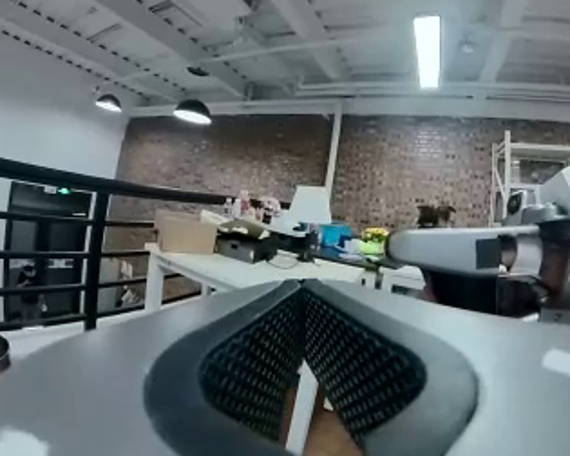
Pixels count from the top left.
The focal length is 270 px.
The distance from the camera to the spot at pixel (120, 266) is 622 centimeters.
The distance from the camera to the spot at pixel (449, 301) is 21 centimeters.
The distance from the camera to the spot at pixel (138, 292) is 568 centimeters.
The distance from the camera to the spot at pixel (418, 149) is 330 centimeters.
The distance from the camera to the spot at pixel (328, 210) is 131 centimeters.
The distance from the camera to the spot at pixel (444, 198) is 319 centimeters.
